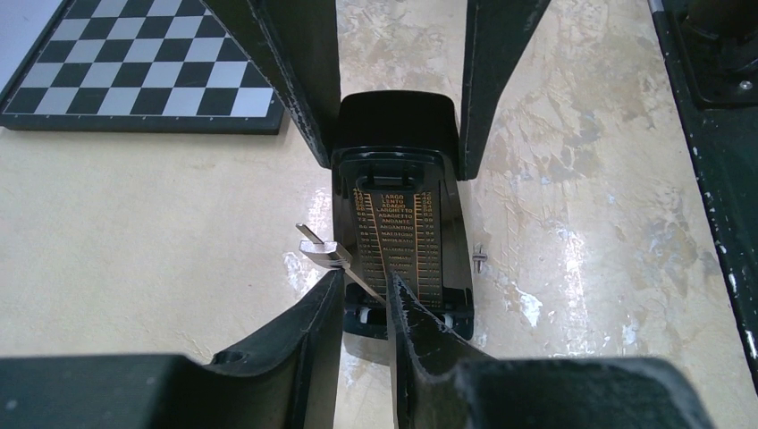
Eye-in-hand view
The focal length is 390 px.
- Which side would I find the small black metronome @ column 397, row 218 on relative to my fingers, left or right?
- I'm going with right.
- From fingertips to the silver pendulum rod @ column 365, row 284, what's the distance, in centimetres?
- 4.5 cm away.
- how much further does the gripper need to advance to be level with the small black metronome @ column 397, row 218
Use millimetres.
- Estimated 15 mm.
